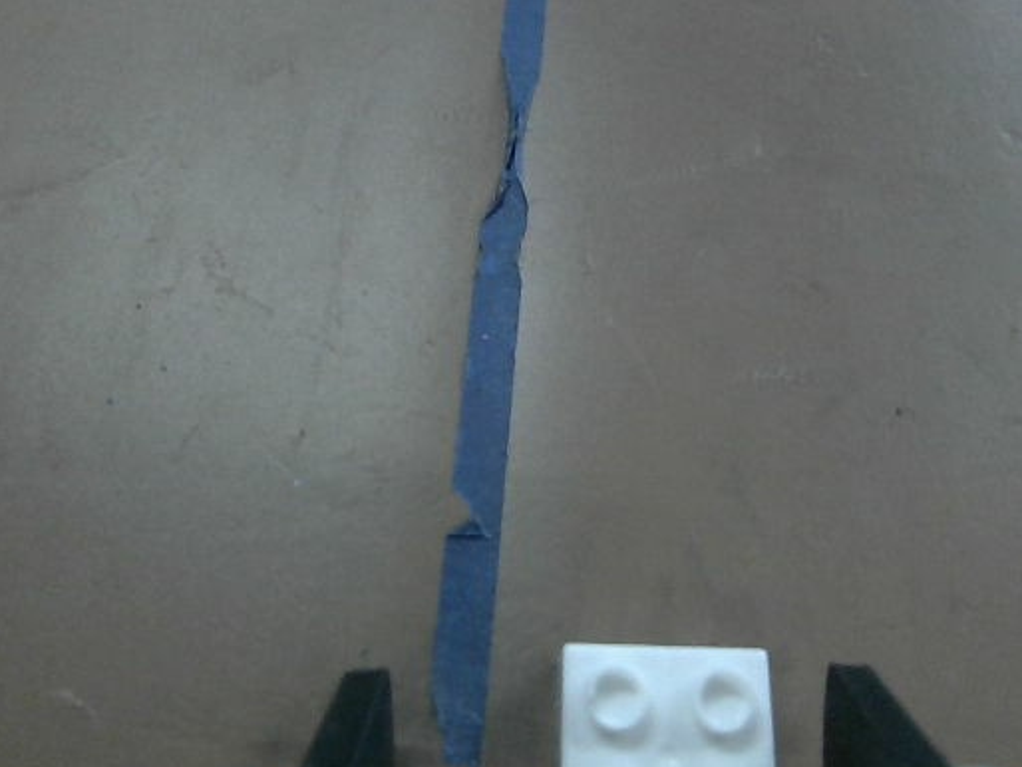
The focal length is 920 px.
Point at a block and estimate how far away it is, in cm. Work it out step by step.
Location: (667, 762)
Endpoints: (561, 748), (772, 748)
Apparent span = 772 - 561 = 211 px
True span ≈ 3.1 cm
Depth = focal length × true span / apparent span = 920 × 3.1 / 211 = 13.5 cm
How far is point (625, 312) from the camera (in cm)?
19.2
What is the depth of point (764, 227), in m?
0.201
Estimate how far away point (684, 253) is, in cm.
19.8
